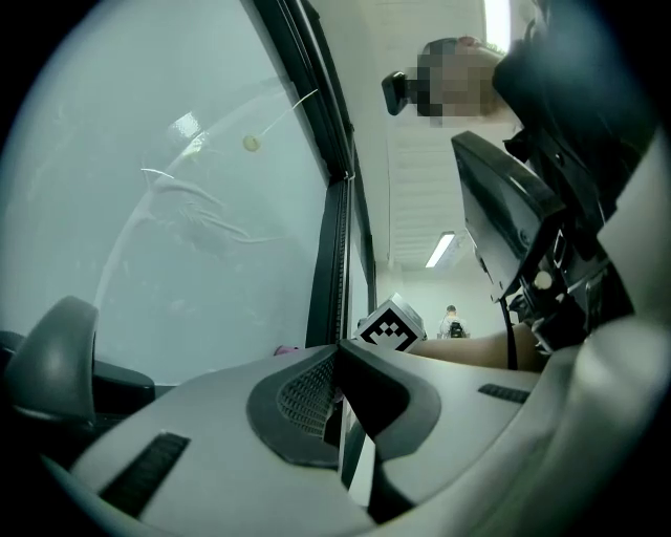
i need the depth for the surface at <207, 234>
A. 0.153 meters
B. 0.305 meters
A. 0.153 meters

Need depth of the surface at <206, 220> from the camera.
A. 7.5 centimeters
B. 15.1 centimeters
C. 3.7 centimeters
B. 15.1 centimeters

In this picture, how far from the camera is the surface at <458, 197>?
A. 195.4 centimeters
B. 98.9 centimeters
A. 195.4 centimeters

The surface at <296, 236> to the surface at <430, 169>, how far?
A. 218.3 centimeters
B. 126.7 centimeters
A. 218.3 centimeters

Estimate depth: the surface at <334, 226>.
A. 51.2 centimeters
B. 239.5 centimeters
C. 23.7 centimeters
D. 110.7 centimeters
A. 51.2 centimeters

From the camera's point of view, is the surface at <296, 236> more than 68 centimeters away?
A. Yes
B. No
B. No

